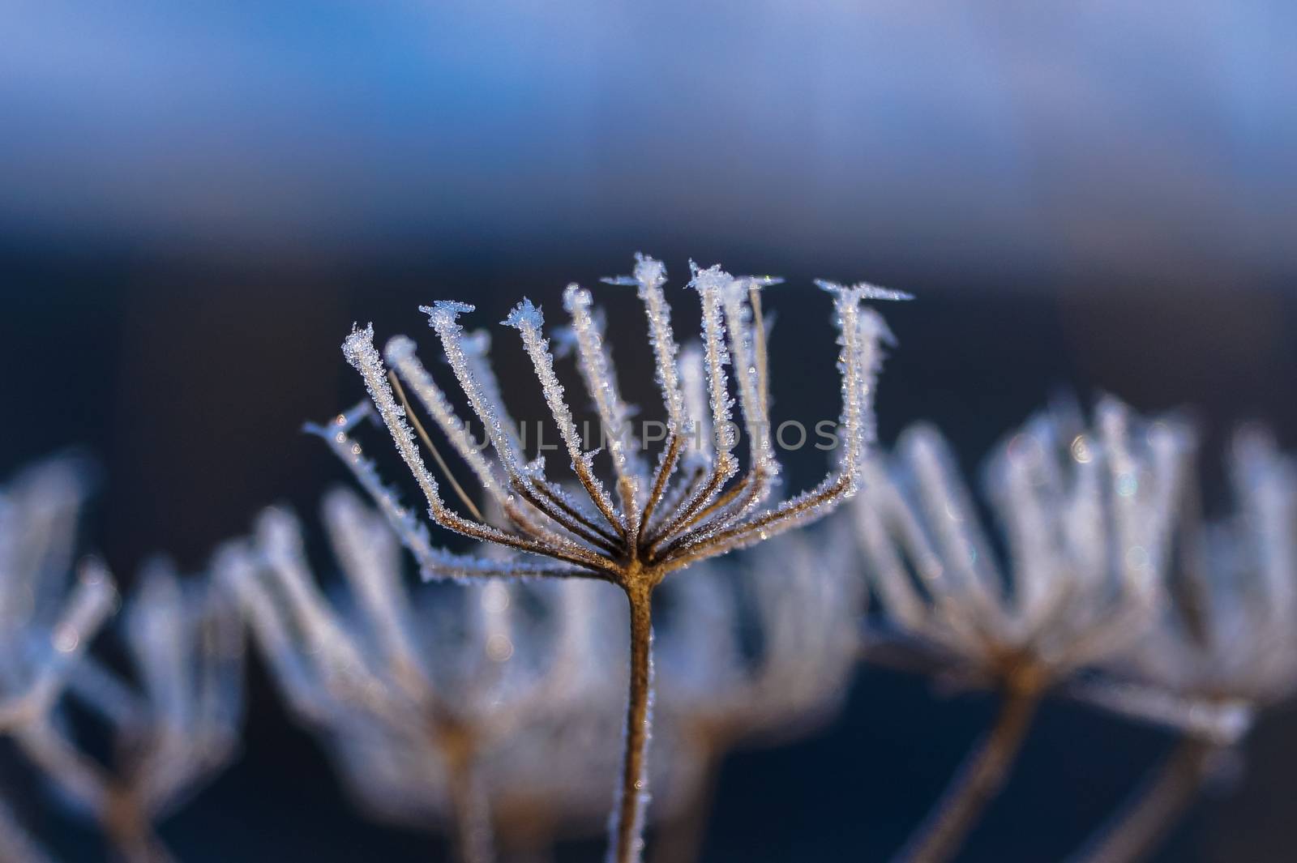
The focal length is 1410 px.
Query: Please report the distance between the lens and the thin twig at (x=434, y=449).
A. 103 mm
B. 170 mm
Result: A. 103 mm
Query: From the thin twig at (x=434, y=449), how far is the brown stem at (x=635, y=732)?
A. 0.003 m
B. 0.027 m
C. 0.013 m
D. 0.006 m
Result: B. 0.027 m
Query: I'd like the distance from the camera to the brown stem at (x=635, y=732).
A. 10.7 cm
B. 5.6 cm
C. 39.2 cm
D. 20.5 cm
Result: A. 10.7 cm
